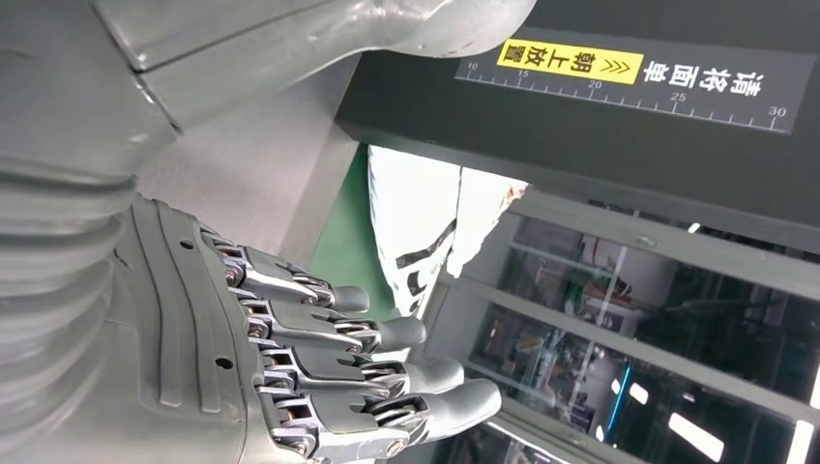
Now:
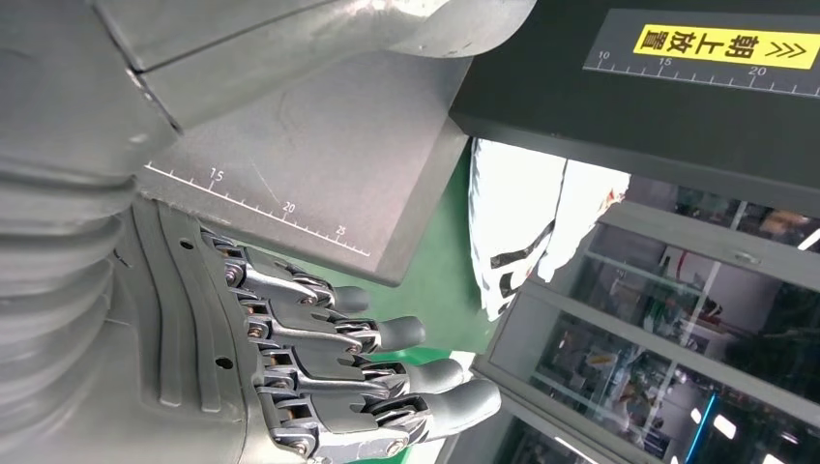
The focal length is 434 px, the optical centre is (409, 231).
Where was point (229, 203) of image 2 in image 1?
hidden
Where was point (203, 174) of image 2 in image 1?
hidden
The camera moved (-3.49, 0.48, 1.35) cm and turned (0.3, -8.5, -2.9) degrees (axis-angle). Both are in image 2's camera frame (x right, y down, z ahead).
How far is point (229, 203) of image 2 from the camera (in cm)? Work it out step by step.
Same point in image 1: hidden, so can't triangulate
Depth ~ 22.9 cm
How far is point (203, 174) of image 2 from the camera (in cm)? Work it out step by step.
Same point in image 1: hidden, so can't triangulate
Depth ~ 21.2 cm
